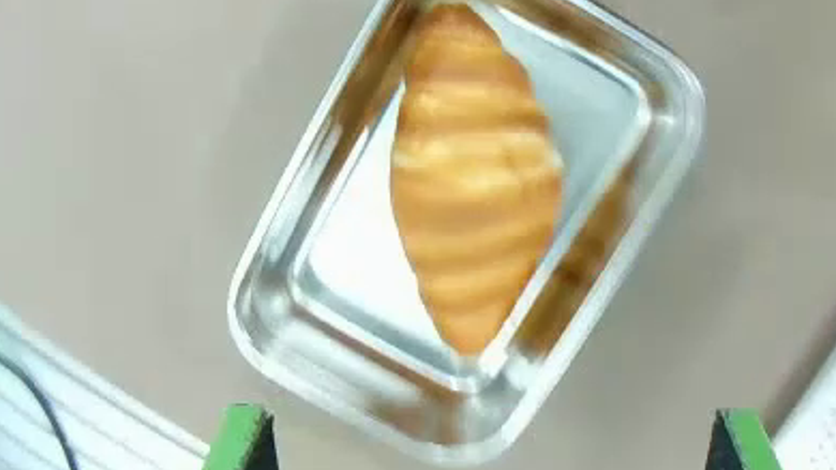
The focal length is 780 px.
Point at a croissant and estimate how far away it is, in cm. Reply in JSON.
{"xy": [472, 177], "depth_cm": 29.2}
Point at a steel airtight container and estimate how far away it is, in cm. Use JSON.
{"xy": [307, 299], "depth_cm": 34.2}
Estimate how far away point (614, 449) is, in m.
0.361
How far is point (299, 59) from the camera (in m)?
0.329
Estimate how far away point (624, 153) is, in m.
0.330
